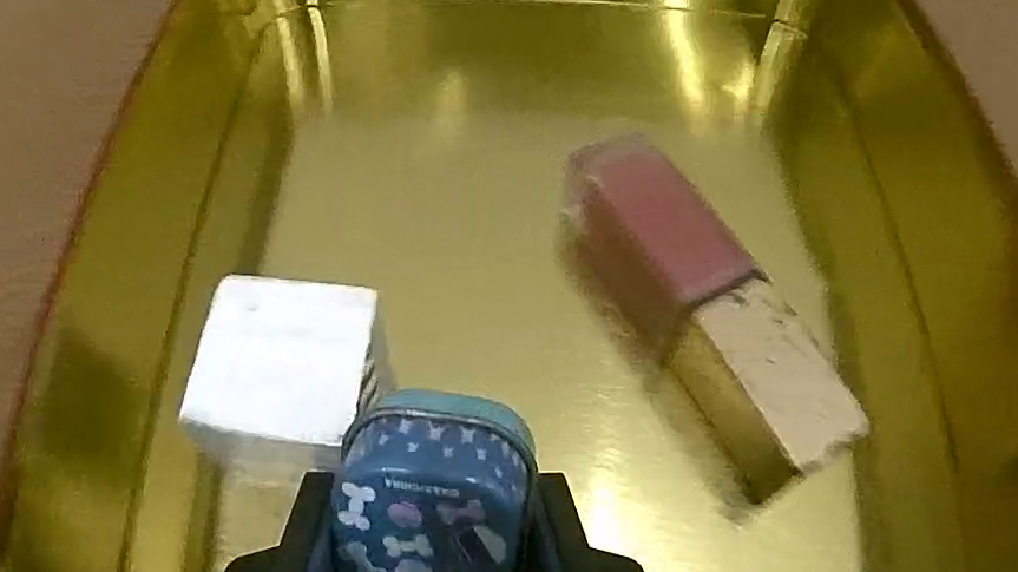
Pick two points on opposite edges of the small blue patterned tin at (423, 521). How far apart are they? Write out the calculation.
Physical size: about 3.0 cm
Opposite edges: (330, 508), (525, 536)
Size in pixels = sqrt((525 - 330)^2 + (536 - 508)^2) = 197 px
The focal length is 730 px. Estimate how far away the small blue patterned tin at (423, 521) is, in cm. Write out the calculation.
Distance = focal length * physical size / size in pixels = 730 * 3.0 / 197 = 11.1 cm
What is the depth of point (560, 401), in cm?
15.5
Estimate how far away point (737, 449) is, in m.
0.136
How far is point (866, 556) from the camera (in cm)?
12.9
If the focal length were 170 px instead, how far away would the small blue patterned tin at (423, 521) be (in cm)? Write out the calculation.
Distance = focal length * physical size / size in pixels = 170 * 3.0 / 197 = 2.6 cm
